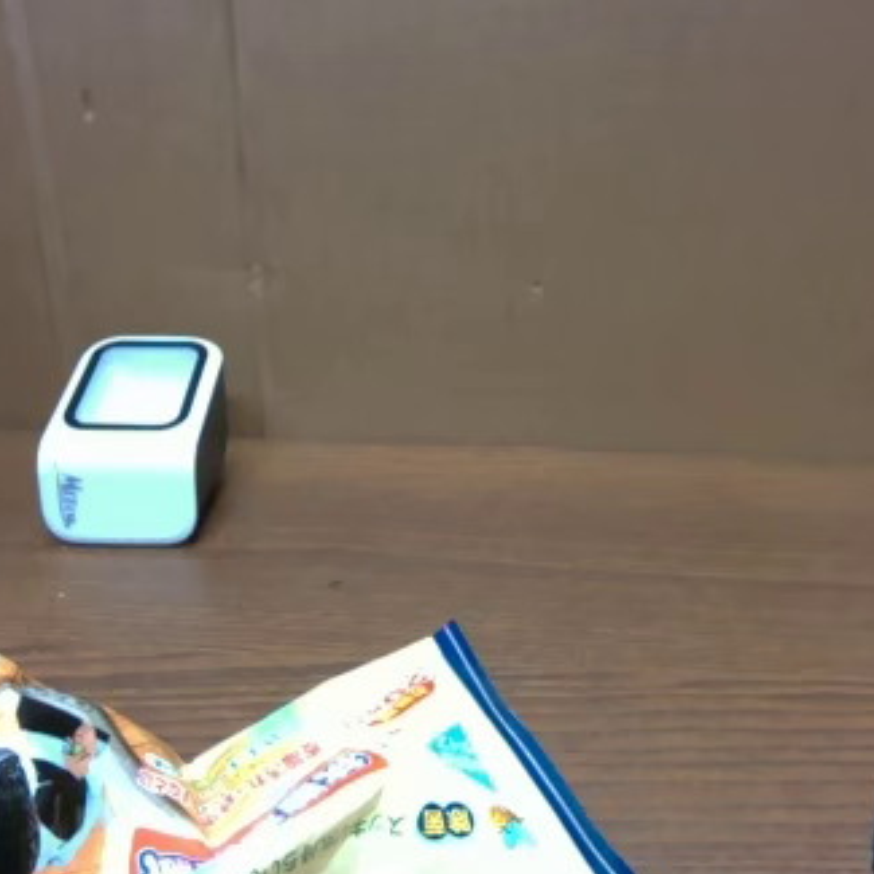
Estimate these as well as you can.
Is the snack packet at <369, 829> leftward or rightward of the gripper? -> left
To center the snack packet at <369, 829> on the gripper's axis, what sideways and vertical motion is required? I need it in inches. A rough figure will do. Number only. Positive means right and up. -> [-1, -5]
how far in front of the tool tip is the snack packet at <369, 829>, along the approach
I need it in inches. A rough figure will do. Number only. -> 5
